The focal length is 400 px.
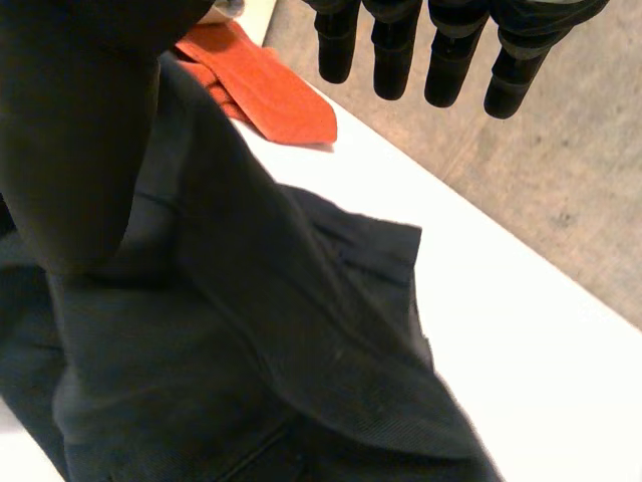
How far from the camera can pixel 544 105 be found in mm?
630

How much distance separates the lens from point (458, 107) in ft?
2.350

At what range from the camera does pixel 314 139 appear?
1.862 feet

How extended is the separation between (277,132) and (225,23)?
19.0 cm

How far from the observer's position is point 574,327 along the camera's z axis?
51.2cm

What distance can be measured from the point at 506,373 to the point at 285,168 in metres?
0.342

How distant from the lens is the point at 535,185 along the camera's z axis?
25.98 inches

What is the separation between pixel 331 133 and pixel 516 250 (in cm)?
35.4

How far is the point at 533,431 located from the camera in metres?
0.330

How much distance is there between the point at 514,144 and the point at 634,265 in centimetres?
26.0

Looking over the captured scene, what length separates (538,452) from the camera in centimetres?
31.4

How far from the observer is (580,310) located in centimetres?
56.1

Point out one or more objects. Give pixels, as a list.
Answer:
- dark garment [261, 341]

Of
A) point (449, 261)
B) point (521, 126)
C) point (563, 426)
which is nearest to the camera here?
point (563, 426)

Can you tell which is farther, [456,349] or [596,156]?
[596,156]

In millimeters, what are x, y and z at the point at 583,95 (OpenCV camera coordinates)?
(404, -215, 594)

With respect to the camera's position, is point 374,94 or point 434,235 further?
point 374,94

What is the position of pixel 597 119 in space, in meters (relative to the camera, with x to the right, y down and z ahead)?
(0.421, -0.177, 0.589)
